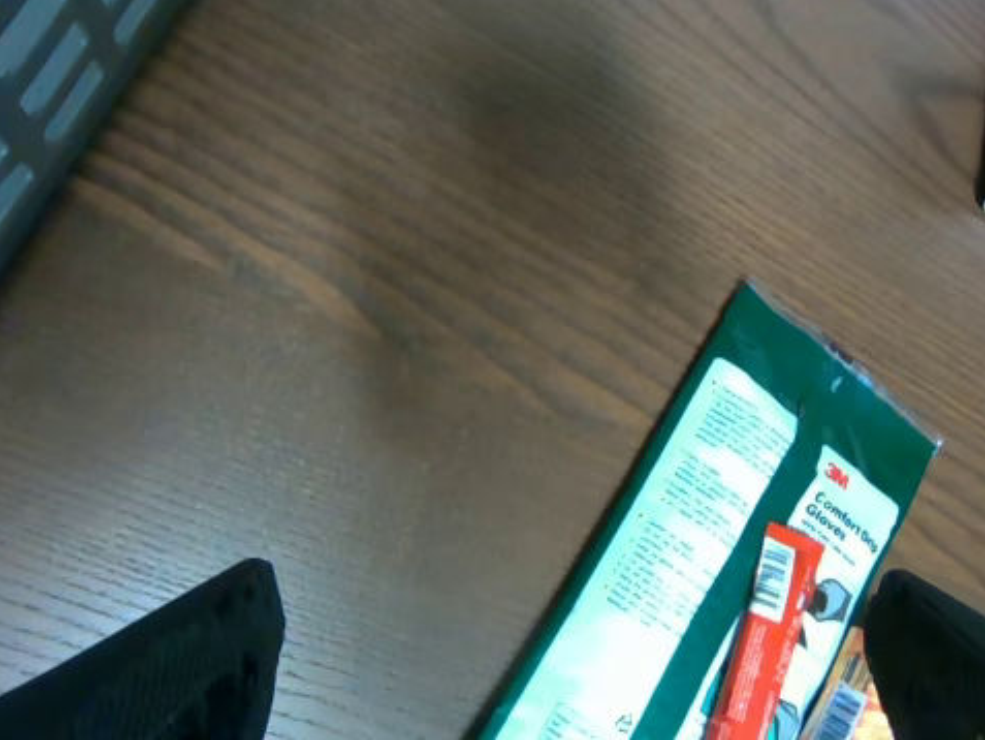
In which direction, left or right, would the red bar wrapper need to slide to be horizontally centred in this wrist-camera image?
left
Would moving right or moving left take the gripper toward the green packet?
right
